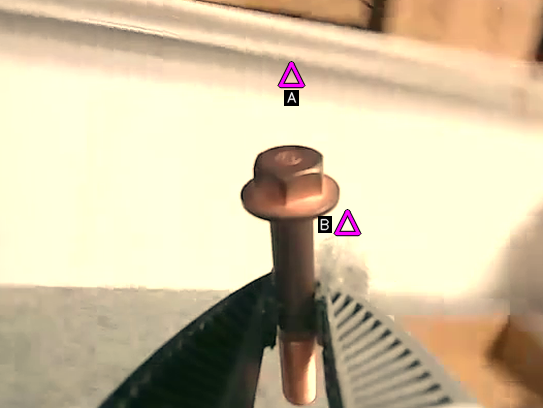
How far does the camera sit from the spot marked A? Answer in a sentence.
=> It's roughly 18.2 inches from the lens.
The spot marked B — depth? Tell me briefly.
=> About 20.6 inches from the camera.
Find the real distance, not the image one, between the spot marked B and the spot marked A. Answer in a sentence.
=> That's roughly 6.8 inches.
